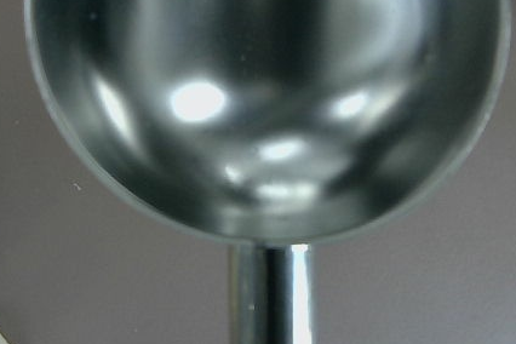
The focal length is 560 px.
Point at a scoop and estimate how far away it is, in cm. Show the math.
Pixel: (267, 29)
Edge pixels: (66, 138), (475, 138)
Span in the image = 475 − 66 = 409 px
Real span ≈ 10.9 cm
Depth = focal length × real span / span in the image = 560 × 10.9 / 409 = 14.9 cm
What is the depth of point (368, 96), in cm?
13.8
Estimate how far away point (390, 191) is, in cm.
13.7
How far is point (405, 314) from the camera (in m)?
0.362
